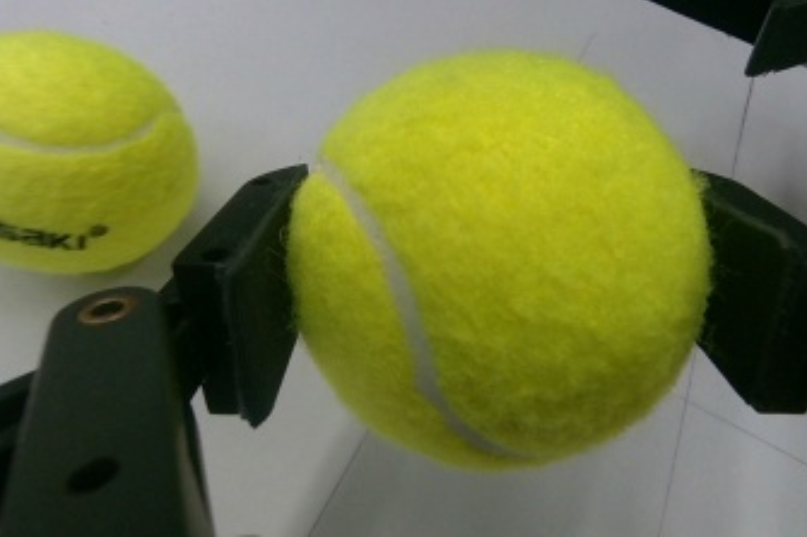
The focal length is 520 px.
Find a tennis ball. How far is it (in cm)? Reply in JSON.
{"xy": [71, 160], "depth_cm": 12.2}
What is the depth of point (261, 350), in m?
0.09
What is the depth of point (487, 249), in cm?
7.2
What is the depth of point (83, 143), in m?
0.12
